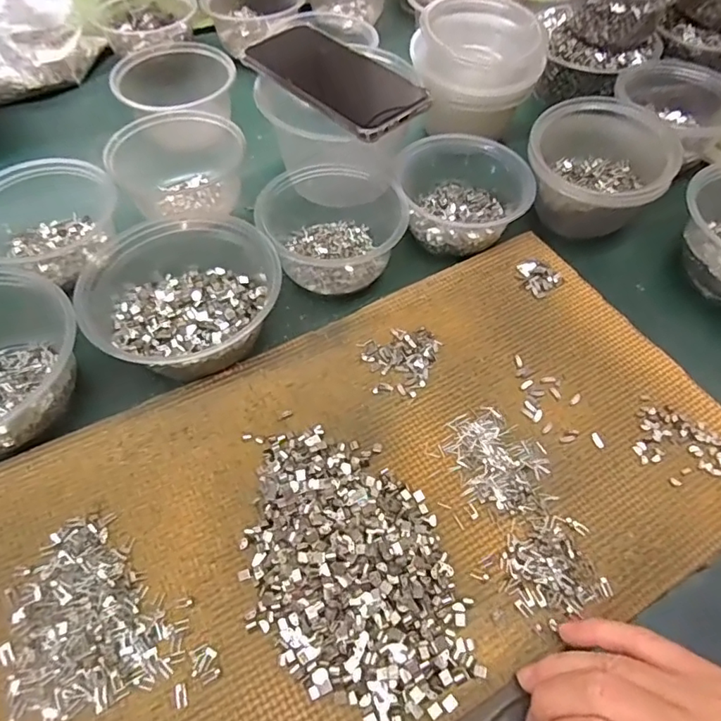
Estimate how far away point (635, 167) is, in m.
0.422
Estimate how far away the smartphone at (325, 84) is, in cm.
44.3
